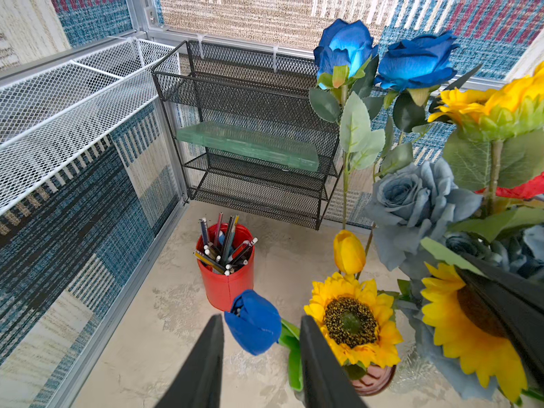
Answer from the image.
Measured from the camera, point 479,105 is 16.2 centimetres away.
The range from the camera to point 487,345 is 15.8 centimetres.
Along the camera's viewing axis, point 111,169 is 44.3 centimetres out.
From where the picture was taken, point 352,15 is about 36.1 centimetres away.
